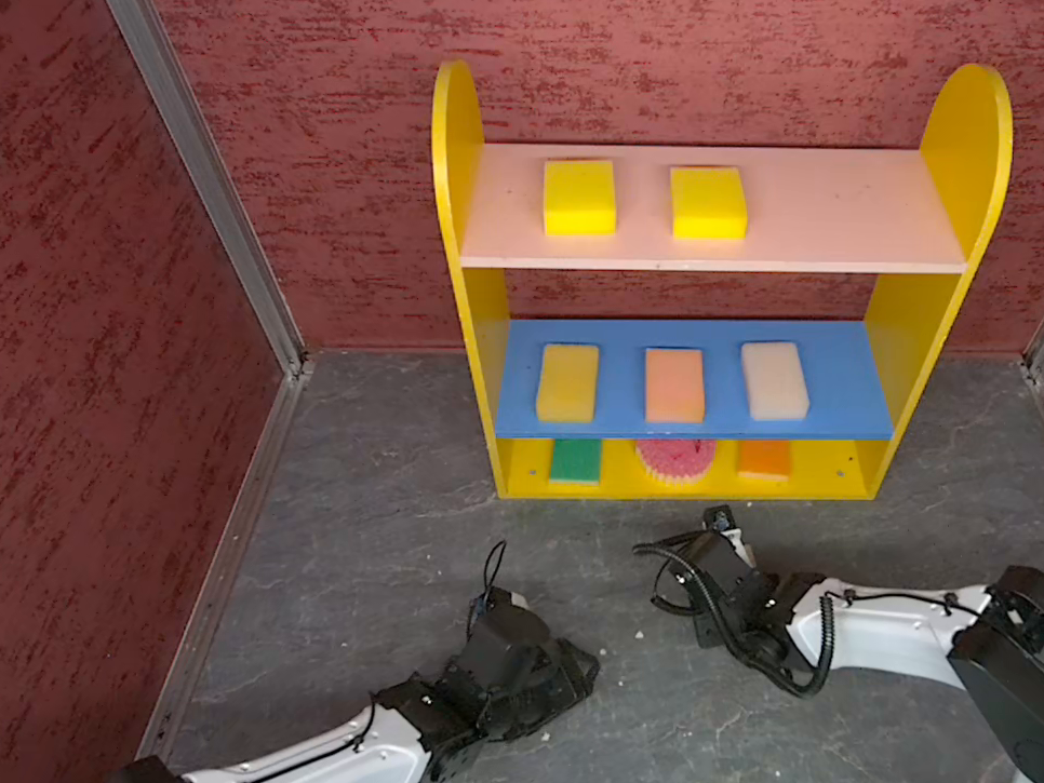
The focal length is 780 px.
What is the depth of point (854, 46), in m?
0.891
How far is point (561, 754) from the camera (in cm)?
85.1
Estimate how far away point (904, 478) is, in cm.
108.7
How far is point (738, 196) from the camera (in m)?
0.786
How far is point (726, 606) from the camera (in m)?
0.733
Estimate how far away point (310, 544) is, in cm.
101.8
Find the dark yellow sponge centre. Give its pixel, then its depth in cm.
(567, 388), 98.0 cm
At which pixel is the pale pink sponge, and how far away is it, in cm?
(776, 378), 99.1 cm
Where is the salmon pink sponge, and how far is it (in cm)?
(674, 377), 98.3 cm
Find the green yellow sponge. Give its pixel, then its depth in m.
(575, 460), 1.071 m
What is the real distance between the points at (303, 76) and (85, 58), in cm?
21.5
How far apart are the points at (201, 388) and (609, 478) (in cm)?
54.6
